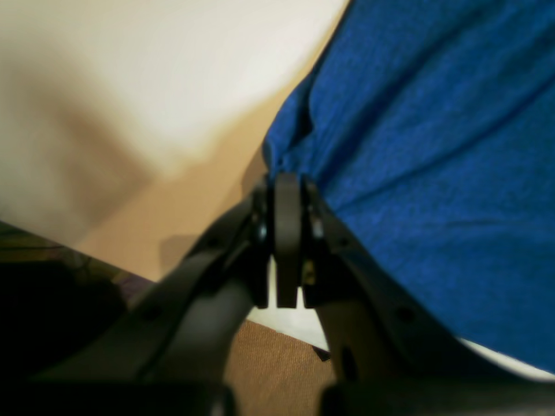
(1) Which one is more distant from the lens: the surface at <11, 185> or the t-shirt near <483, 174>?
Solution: The surface at <11, 185>.
